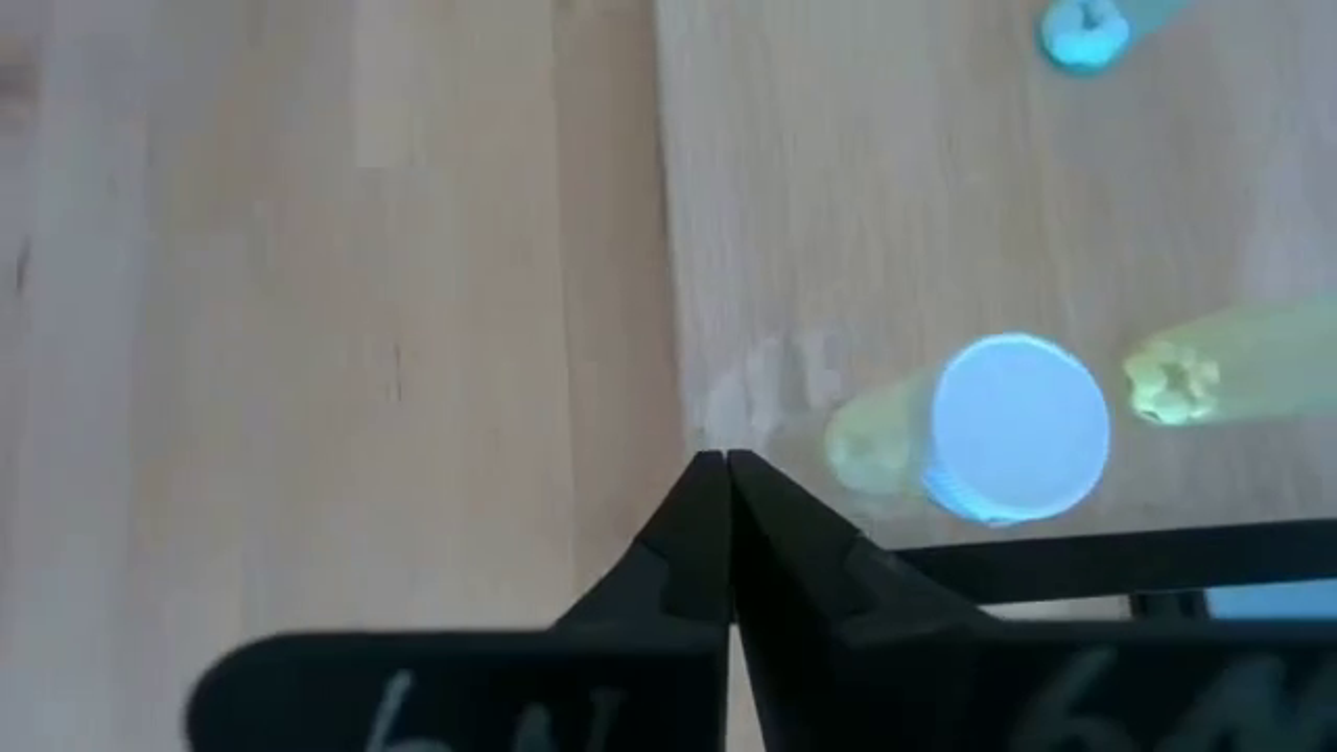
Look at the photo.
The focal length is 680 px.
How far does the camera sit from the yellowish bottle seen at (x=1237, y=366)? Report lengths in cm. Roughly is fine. 13 cm
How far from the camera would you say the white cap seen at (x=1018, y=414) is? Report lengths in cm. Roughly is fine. 10 cm
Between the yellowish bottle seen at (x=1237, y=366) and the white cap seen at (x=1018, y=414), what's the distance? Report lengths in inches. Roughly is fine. 3 in
